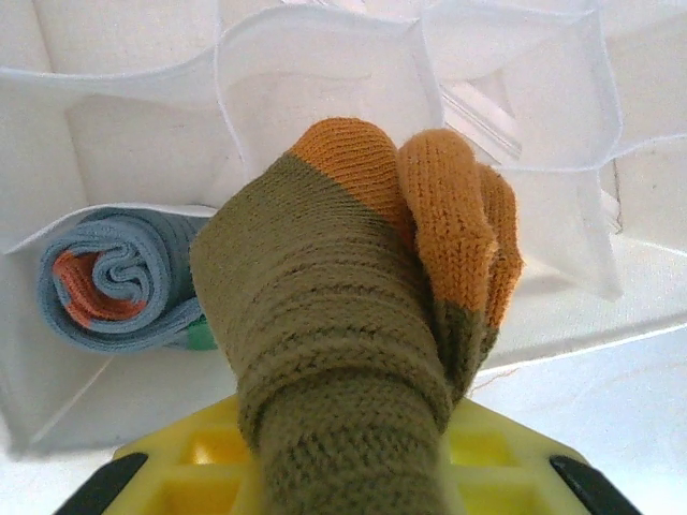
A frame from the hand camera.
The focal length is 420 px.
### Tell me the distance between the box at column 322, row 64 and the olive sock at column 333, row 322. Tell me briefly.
Roughly 6.4 in.

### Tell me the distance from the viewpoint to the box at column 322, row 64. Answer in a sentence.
The depth is 7.6 in.

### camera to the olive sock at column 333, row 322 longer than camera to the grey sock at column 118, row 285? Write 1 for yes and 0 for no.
0

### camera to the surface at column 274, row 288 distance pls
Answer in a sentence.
It's about 2.9 in away.

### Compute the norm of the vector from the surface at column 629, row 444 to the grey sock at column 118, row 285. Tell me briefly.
approx 14.9 in

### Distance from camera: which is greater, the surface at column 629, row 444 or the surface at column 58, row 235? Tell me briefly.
the surface at column 629, row 444

